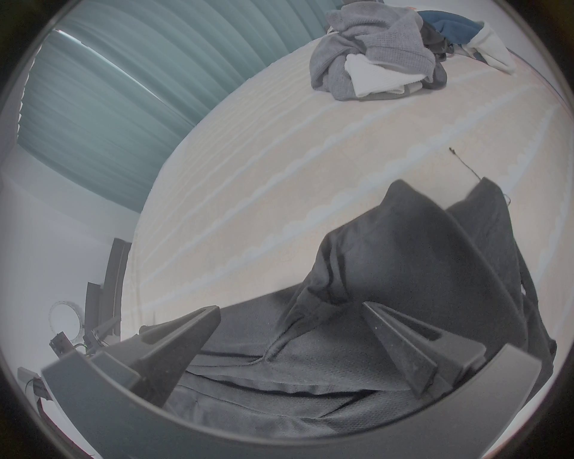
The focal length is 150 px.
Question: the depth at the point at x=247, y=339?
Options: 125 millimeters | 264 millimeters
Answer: 125 millimeters

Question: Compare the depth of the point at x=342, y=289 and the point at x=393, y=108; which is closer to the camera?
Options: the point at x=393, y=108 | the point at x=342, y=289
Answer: the point at x=342, y=289

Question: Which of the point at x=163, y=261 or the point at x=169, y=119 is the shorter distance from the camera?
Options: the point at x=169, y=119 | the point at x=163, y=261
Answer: the point at x=163, y=261

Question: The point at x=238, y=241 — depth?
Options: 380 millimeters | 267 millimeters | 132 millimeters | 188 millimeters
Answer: 188 millimeters

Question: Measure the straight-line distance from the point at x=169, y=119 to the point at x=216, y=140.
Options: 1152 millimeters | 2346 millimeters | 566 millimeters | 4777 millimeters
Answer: 1152 millimeters

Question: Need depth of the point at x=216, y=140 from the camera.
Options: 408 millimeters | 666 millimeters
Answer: 408 millimeters

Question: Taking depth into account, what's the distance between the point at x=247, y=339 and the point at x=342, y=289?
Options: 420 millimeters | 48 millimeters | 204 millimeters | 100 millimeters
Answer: 100 millimeters

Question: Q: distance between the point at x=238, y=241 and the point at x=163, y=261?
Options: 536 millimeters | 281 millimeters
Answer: 281 millimeters

